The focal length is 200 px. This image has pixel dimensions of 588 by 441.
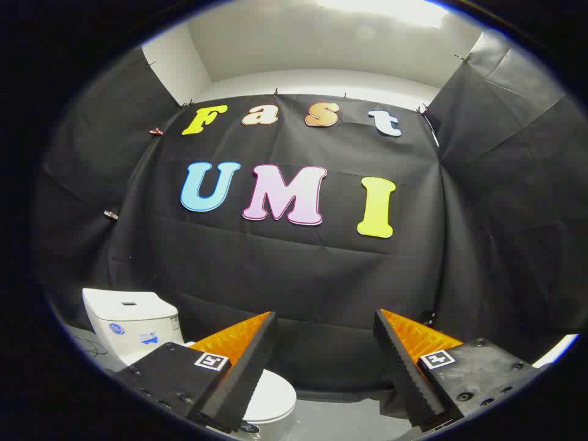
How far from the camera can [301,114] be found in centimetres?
112.2

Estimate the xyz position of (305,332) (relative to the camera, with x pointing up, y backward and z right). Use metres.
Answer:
(-0.519, -0.693, 0.029)

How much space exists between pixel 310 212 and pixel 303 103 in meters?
0.945

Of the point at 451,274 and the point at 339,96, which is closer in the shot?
the point at 451,274

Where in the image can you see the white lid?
[271,397]

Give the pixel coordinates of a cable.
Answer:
(91, 349)

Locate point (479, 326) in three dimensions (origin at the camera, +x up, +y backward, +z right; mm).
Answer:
(-454, -384, 659)

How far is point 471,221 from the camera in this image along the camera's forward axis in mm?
608

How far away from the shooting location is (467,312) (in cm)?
47.4

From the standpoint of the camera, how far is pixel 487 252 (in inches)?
19.41

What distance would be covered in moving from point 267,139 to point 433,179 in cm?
95.0

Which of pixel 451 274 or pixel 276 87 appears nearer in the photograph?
pixel 451 274

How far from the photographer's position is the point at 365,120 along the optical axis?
1.060 m

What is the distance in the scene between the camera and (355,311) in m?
0.697

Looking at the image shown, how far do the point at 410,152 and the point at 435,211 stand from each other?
17.27 inches

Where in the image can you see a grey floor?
(347,419)

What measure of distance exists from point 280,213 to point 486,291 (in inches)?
37.05

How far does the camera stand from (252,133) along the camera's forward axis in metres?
1.107

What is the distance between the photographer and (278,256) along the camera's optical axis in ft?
2.682

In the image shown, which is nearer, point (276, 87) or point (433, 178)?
point (433, 178)
